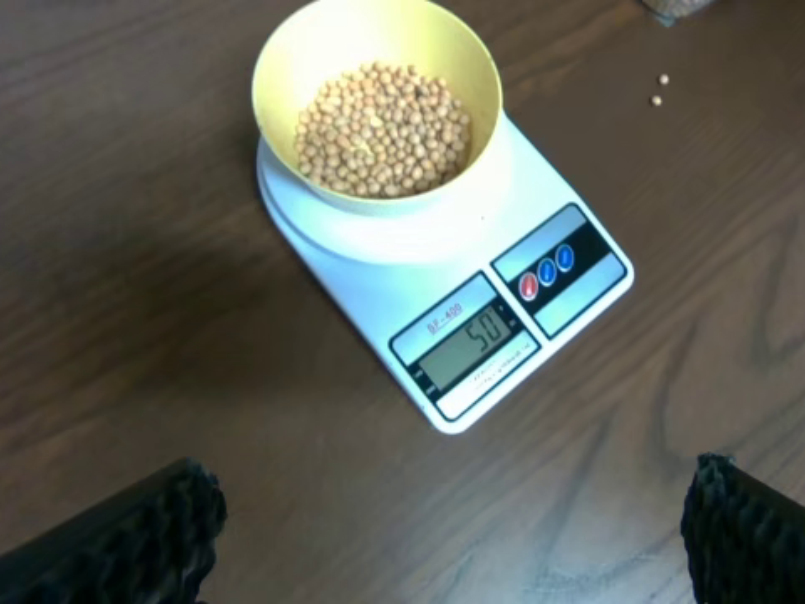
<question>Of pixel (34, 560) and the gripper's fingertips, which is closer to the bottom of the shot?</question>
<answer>Pixel (34, 560) is nearer the bottom of the shot than the gripper's fingertips.</answer>
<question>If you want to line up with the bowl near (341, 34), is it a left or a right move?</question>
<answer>Confirmed: left.</answer>
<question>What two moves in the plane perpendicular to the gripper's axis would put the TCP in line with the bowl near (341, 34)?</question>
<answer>Move 2 in left and 3 in up.</answer>
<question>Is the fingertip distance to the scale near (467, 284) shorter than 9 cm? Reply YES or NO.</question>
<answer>NO</answer>
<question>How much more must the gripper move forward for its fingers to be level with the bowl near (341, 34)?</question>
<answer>Looks like 10 in.</answer>
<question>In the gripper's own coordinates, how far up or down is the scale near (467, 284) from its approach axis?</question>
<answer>The gripper should go 2 in down.</answer>
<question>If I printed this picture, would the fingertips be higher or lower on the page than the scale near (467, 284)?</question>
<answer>The fingertips are lower in the picture.</answer>
